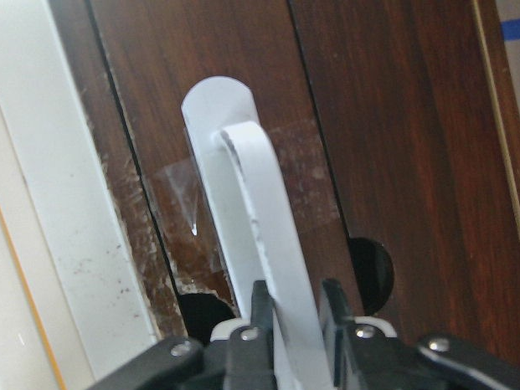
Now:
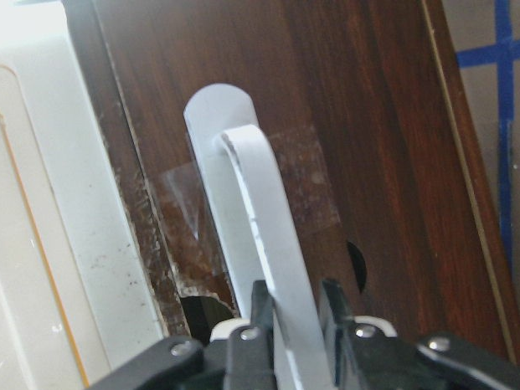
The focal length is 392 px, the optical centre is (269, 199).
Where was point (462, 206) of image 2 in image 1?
[502, 200]
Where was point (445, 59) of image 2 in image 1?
[488, 29]
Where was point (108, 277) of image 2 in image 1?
[95, 284]
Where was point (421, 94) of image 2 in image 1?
[461, 70]
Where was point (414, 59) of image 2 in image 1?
[455, 27]
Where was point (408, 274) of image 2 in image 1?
[440, 277]
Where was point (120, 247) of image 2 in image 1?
[108, 249]
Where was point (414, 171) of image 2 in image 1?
[451, 159]
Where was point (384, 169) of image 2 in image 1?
[417, 157]
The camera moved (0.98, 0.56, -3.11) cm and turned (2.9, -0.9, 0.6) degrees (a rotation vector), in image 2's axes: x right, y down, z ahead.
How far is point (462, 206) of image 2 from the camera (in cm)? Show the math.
Match in image 1: (502, 200)
Lens distortion: small
Corrected for the turn = (502, 200) rotated by (-2.9, 0.9, -0.6) degrees = (511, 217)
Shift in x = 511 - 462 = 49 px
Pixels from centre = 511 - 269 = 242 px
Depth = (focal length * move right - pixels from centre * move ahead) / shift = (392 * 0.98 - 242 * (-3.11)) / 49 = (384.16 - (-752.62)) / 49 = 1136.78 / 49 = 23.2 cm
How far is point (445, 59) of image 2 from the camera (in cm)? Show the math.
Match in image 1: (488, 29)
Lens distortion: small
Corrected for the turn = (488, 29) rotated by (-2.9, 0.9, -0.6) degrees = (490, 48)
Shift in x = 490 - 445 = 45 px
Pixels from centre = 490 - 269 = 221 px
Depth = (focal length * move right - pixels from centre * move ahead) / shift = (392 * 0.98 - 221 * (-3.11)) / 45 = (384.16 - (-687.31)) / 45 = 1071.47 / 45 = 23.8 cm
